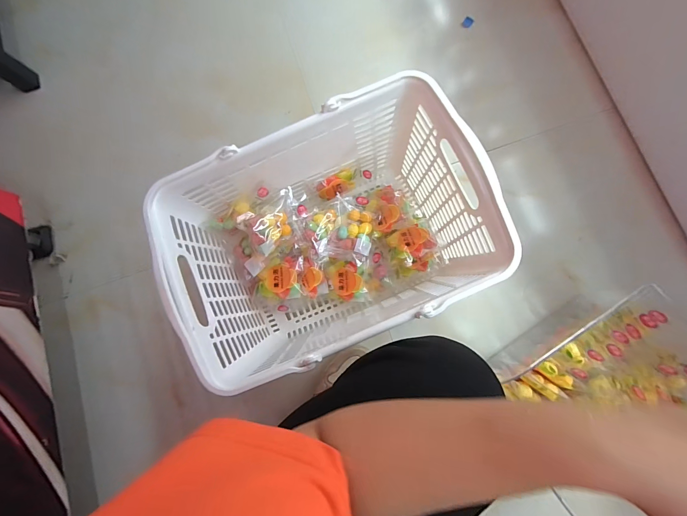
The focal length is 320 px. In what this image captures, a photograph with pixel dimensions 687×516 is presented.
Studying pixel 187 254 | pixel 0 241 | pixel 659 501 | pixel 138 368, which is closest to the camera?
pixel 659 501

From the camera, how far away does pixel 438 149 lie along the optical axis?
47.1 cm

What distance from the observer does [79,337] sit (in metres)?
0.664

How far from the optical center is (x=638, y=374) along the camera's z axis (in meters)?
0.484

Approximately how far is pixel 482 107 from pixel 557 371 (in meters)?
0.518

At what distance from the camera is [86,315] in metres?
0.669

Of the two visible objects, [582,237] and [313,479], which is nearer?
[313,479]

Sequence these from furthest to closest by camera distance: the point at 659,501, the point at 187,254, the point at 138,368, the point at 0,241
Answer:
the point at 138,368 > the point at 0,241 > the point at 187,254 > the point at 659,501

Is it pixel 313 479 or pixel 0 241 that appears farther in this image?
pixel 0 241

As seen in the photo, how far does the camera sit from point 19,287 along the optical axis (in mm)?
545

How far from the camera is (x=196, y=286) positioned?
0.469m

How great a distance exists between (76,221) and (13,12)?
1.631 ft

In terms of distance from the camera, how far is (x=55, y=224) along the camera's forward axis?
676mm

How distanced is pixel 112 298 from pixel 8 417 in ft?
0.806

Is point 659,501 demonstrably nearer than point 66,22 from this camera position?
Yes

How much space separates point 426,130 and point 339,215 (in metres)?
0.200

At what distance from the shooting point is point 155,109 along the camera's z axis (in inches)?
27.58

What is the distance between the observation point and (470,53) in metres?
0.672

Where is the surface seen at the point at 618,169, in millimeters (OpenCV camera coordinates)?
(498, -159, 586)

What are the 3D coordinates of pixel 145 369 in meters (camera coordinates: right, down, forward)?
(-0.403, 0.227, 0.659)

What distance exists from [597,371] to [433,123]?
441mm

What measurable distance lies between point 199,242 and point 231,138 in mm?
283

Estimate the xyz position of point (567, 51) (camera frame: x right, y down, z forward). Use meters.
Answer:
(0.438, -0.405, 0.634)
